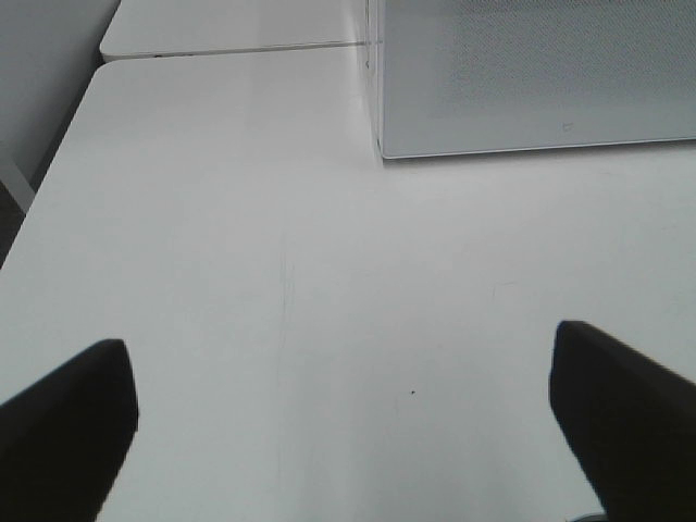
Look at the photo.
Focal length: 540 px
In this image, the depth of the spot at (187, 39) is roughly 721 mm.
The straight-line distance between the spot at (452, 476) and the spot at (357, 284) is 162 mm.
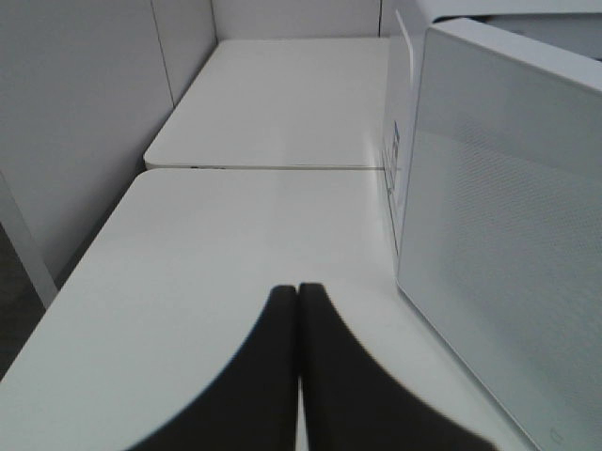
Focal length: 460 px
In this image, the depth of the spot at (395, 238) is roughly 487 mm.
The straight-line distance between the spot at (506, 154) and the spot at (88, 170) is 504 mm.
